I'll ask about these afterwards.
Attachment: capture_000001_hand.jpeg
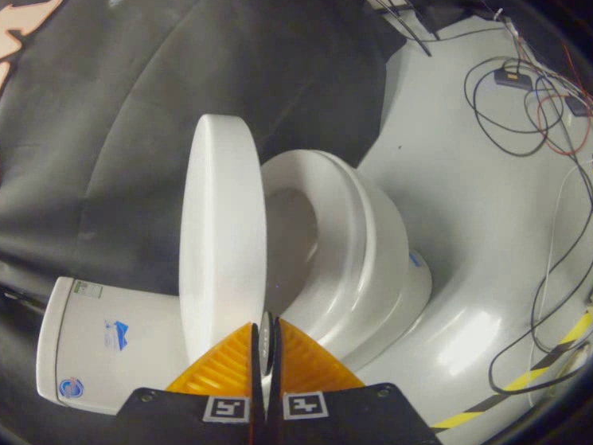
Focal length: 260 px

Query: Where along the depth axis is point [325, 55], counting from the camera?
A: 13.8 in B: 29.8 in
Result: A
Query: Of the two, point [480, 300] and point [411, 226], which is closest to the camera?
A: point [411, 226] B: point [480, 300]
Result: B
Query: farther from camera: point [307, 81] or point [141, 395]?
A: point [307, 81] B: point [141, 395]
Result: A
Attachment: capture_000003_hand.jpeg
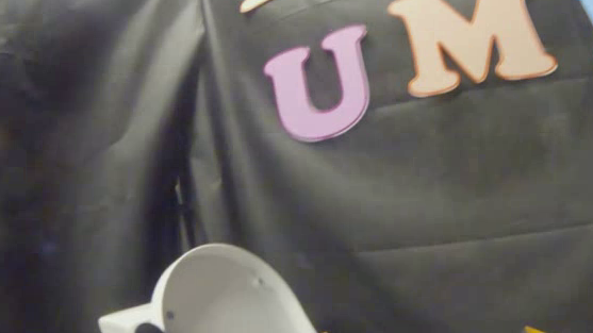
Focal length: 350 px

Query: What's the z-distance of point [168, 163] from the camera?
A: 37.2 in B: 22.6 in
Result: B
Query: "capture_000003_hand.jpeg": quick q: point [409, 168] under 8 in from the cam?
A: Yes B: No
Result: B
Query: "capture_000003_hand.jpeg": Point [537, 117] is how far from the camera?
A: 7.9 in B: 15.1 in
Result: B
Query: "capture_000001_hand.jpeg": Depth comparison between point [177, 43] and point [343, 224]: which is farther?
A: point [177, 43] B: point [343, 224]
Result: A
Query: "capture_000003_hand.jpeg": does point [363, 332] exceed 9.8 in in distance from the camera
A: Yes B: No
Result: A
